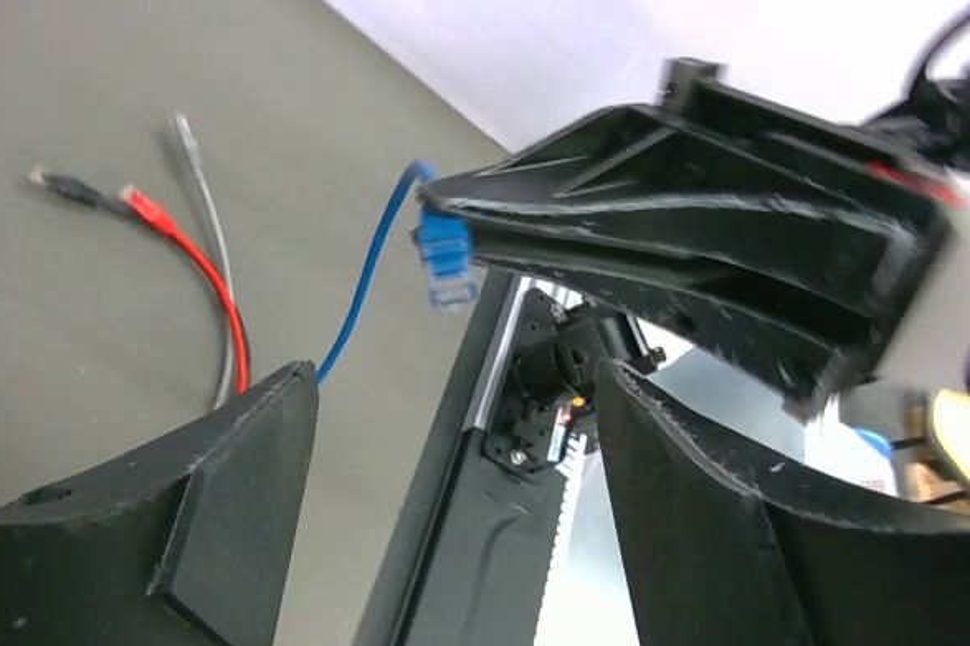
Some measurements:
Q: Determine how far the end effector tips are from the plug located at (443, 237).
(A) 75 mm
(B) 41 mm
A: (B)
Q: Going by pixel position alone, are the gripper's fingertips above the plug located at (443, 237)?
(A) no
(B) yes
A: (A)
